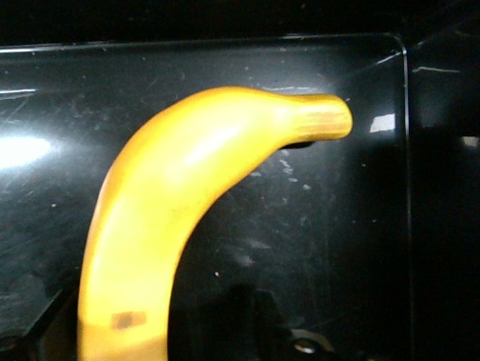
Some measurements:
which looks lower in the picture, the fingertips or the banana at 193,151 the fingertips
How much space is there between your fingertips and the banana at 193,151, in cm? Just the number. 8.2
